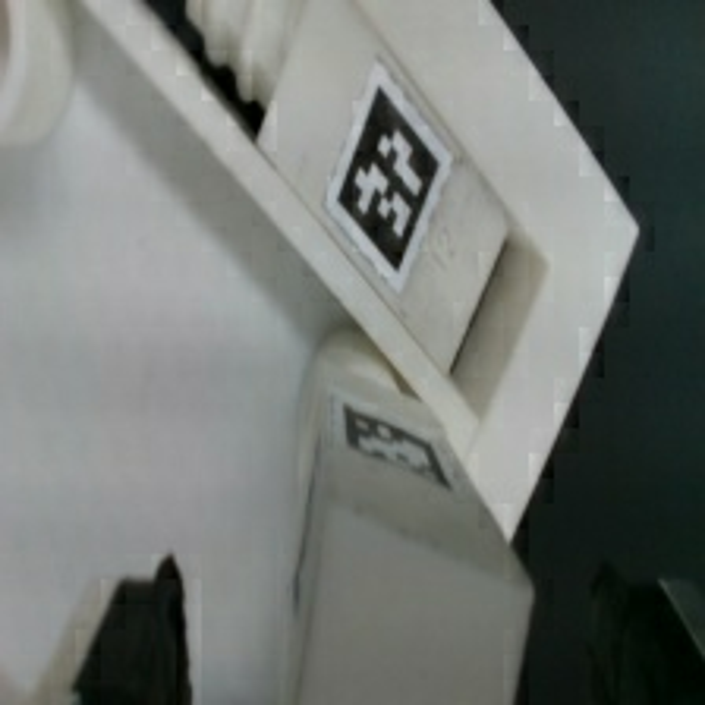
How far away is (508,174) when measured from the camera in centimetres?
13.4

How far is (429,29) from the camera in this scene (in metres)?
0.126

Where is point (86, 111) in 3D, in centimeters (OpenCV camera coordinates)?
(-7.8, -3.8, 14.4)

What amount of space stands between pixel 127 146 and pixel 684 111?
0.593 ft

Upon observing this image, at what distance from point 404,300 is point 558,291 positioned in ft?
0.144

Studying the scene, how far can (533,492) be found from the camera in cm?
18.1

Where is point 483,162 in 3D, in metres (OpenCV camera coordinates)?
(0.033, -0.028, 0.133)

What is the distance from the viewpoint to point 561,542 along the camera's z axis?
0.608 feet

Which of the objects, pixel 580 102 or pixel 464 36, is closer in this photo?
pixel 464 36

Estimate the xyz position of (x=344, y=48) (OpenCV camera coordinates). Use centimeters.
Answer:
(-0.3, -4.2, 12.6)

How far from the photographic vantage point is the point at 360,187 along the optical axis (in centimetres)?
13.1

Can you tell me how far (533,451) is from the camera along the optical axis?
14.6 cm

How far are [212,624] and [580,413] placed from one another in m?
0.136

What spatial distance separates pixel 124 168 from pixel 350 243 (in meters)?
0.070

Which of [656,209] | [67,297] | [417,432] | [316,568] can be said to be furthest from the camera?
[656,209]

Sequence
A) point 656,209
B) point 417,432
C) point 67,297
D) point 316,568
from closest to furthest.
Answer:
point 316,568 → point 417,432 → point 67,297 → point 656,209

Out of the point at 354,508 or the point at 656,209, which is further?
the point at 656,209

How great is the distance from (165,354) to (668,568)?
19.0cm

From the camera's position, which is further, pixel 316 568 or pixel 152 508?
pixel 152 508

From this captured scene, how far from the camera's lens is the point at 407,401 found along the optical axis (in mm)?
133

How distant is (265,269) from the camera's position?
0.156 m

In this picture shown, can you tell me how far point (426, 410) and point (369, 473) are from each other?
0.050 metres

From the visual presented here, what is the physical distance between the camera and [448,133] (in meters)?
0.131
